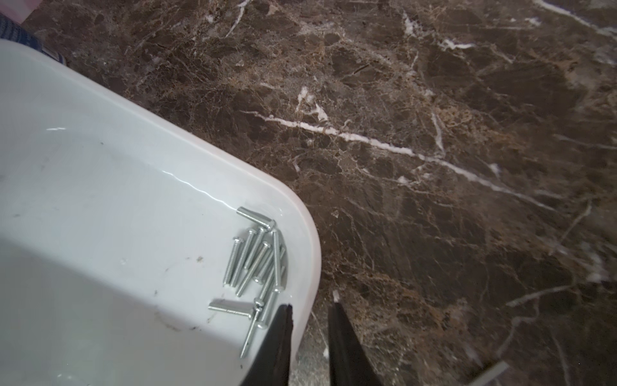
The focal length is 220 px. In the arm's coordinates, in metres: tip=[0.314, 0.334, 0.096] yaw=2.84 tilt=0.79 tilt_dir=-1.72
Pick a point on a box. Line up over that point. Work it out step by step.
Box: at (100, 200)
Going straight down, the gripper lands at: (322, 296)
Error right in the image ≈ -0.191 m
Error up in the image ≈ 0.071 m
Image right, in the arm's axes = (cos(yaw), sin(yaw)) = (cos(2.84), sin(2.84)) = (-0.955, 0.297)
Image up, in the arm's axes = (-sin(yaw), cos(yaw)) = (-0.297, -0.955)
Move = error right · image right + error up · image up = -0.191 · (-0.955, 0.297) + 0.071 · (-0.297, -0.955) = (0.161, -0.125) m
New position = tip + move = (0.314, 0.334) + (0.161, -0.125) = (0.475, 0.209) m
Distance to move = √(0.161² + (-0.125)²) = 0.204 m
Lined up already (within 0.02 m)? 0.204 ≥ 0.02, so no
